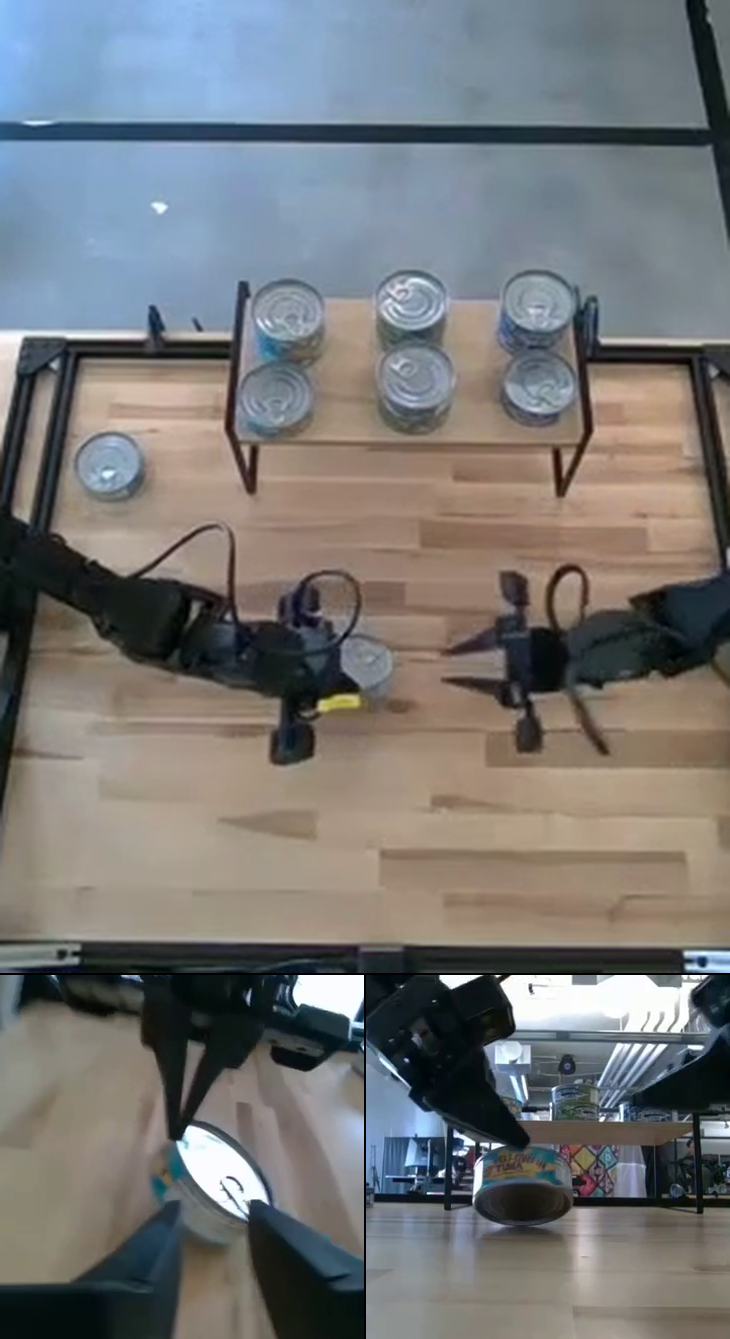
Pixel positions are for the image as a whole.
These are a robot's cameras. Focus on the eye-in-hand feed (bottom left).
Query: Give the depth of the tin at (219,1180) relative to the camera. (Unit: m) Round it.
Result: 0.20 metres
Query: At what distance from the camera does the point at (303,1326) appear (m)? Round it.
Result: 0.07 metres
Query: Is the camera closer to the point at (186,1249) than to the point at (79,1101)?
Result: yes
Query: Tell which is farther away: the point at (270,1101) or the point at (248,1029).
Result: the point at (270,1101)
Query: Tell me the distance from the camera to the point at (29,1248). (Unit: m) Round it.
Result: 0.21 metres
